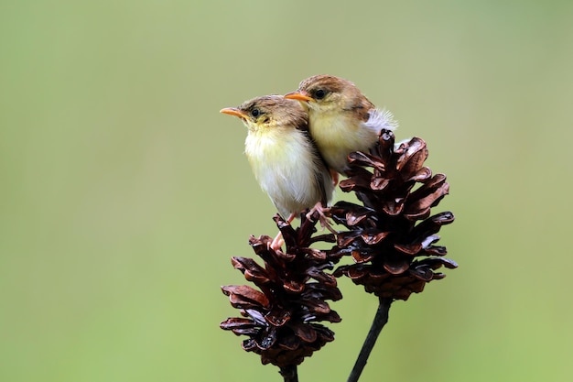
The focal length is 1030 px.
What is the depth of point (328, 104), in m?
0.505
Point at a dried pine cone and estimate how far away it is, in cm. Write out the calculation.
Pixel: (393, 220)
Edges: (391, 132), (393, 297)
Size in the image = √((393 − 391)² + (297 − 132)²) = 165 px
Physical size ≈ 7.3 cm
Depth = focal length × physical size / size in the image = 1030 × 7.3 / 165 = 45.6 cm
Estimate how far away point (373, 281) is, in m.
0.451
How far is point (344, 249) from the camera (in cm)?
45.4
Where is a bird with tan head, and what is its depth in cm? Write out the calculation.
Pixel: (285, 154)
Edges: (257, 97), (308, 207)
Size in the image = √((308 − 257)² + (207 − 97)²) = 121 px
Physical size ≈ 6.3 cm
Depth = focal length × physical size / size in the image = 1030 × 6.3 / 121 = 53.6 cm
